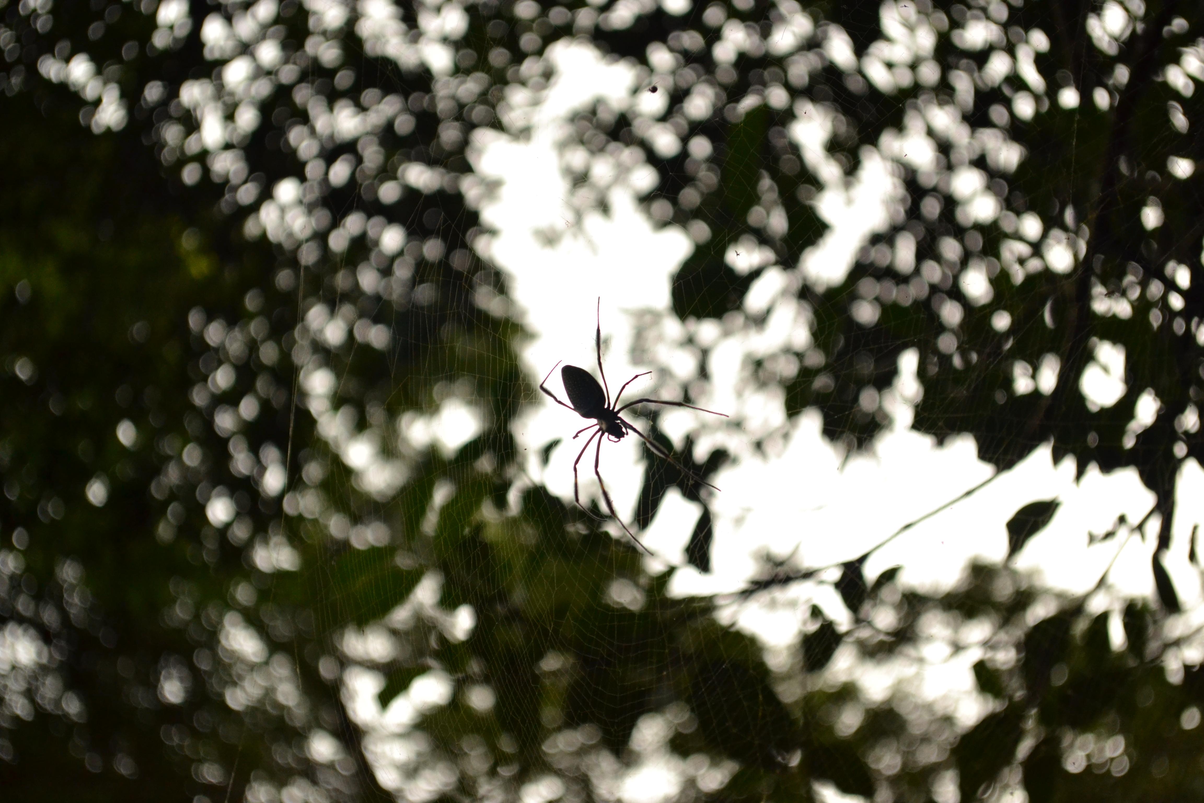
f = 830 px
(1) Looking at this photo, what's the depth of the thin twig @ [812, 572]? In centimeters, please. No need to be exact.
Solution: Approx. 52 centimeters.
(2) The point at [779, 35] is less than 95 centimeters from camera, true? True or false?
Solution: True.
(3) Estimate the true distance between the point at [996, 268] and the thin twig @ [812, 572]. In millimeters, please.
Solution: Approx. 211 millimeters.
